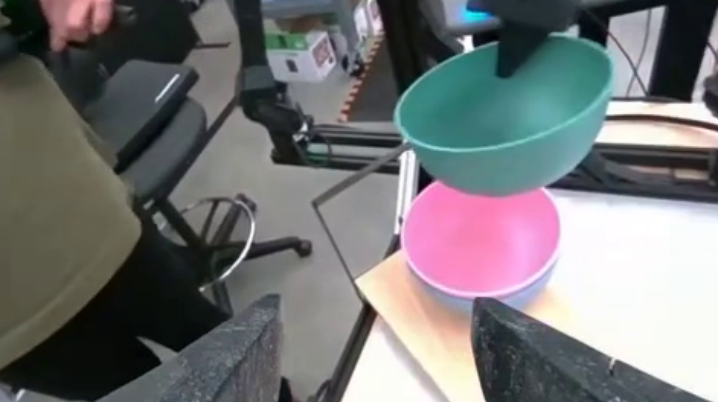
Which side edge, right or left, would the pink bowl at (x=477, y=238) leave the frame through if it took the shortest horizontal path out?
right
Suppose a half-photo thumbnail must include the green bowl at (x=499, y=131). Which half, left or right, should it show?
right
If you ran np.fliplr on the photo, which side would the green bowl at (x=499, y=131) appear on, left or right?
left
